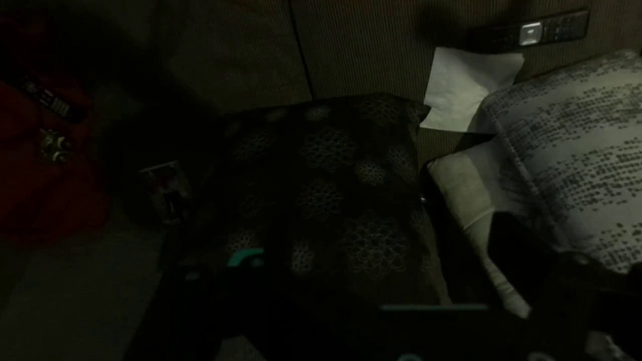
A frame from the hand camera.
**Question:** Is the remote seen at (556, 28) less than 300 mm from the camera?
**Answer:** no

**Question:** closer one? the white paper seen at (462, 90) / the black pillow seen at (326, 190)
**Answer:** the black pillow

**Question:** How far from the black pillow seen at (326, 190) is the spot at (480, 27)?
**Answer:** 412 mm

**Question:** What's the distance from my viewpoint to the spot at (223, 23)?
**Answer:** 722 mm

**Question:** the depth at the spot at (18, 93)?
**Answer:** 808 mm

